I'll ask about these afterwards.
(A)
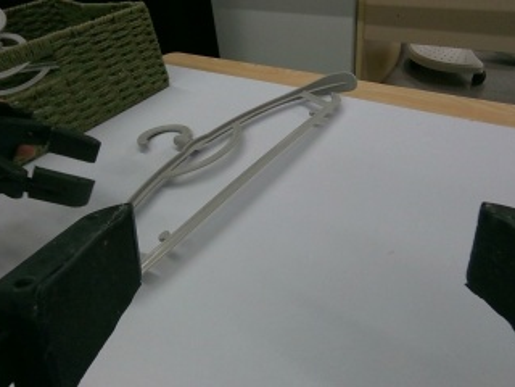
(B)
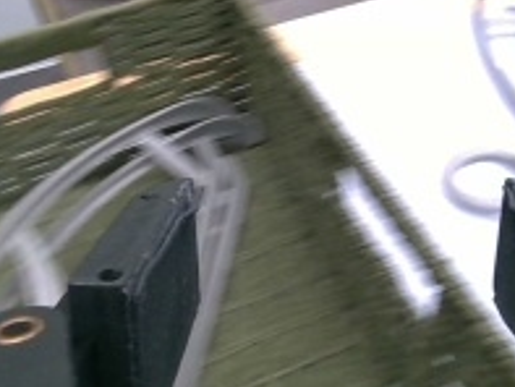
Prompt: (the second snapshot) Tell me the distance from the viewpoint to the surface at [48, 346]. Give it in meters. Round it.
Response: 0.07 m

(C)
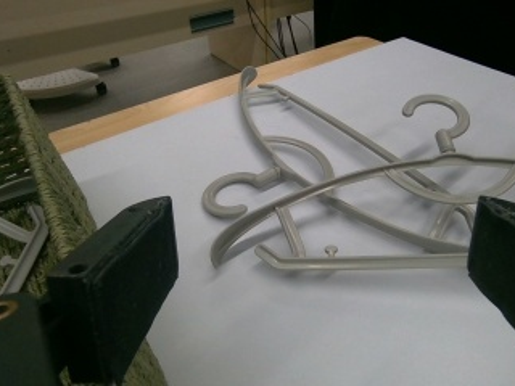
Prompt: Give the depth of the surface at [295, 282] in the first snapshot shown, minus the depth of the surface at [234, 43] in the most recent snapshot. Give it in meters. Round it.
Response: -1.65 m

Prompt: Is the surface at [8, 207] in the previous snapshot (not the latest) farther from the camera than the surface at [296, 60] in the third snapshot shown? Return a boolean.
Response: false

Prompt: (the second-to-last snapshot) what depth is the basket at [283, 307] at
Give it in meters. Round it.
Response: 0.31 m

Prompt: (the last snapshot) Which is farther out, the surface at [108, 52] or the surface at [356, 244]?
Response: the surface at [108, 52]

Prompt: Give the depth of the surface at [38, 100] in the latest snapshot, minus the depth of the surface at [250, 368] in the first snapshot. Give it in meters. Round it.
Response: 1.57 m

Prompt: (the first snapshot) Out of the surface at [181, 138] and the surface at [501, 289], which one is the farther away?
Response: the surface at [181, 138]

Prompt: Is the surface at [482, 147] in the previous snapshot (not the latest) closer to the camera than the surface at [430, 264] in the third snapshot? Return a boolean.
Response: false

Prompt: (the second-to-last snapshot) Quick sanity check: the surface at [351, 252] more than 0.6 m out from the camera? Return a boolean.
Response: false

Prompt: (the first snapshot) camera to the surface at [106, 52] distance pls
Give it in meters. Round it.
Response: 0.47 m

